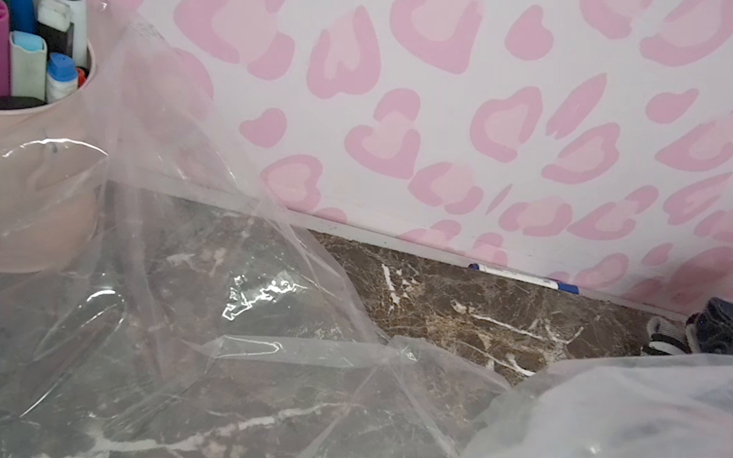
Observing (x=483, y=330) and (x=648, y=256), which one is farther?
(x=648, y=256)

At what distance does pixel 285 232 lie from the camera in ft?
1.30

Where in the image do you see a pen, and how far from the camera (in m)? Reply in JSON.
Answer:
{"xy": [525, 275], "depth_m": 0.509}

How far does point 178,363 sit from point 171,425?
39 mm

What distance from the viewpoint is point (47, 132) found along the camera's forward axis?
223 millimetres

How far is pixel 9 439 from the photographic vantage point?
0.22m

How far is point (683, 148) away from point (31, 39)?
1.602 feet

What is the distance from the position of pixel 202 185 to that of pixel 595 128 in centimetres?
33.4

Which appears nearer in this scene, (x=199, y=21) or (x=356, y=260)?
(x=199, y=21)

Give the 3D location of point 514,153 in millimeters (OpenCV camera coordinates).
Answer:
(127, -58, 426)

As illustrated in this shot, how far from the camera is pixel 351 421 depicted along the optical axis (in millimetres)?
313

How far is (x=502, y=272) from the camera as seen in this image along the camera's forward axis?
0.50 metres

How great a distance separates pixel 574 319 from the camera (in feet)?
1.64

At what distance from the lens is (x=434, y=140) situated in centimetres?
40.6

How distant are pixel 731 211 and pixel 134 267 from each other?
1.875ft

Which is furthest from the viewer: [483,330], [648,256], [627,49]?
[648,256]

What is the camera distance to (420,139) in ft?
1.33

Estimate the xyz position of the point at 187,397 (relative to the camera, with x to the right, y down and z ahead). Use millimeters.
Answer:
(-113, 100, 274)
